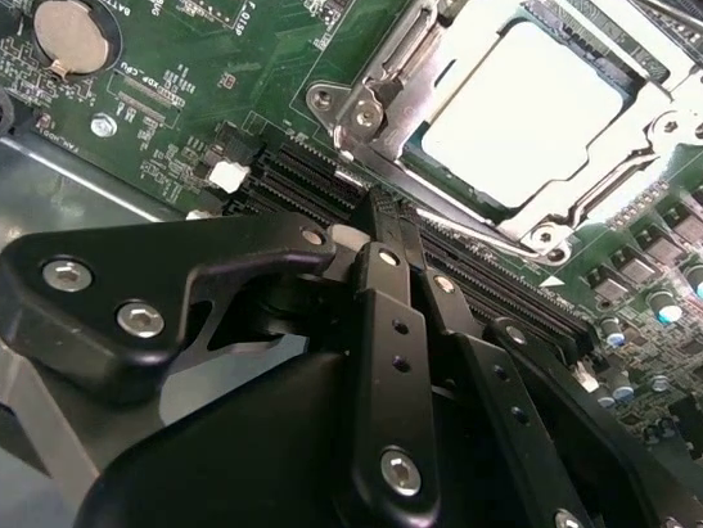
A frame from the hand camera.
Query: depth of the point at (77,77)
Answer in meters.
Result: 0.141 m
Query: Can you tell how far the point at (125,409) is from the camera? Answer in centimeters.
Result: 6.8 cm
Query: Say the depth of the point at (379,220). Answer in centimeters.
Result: 13.7 cm
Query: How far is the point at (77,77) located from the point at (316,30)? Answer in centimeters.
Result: 6.9 cm
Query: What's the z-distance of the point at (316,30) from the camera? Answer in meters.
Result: 0.135 m
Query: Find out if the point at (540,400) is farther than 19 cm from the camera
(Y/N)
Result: N
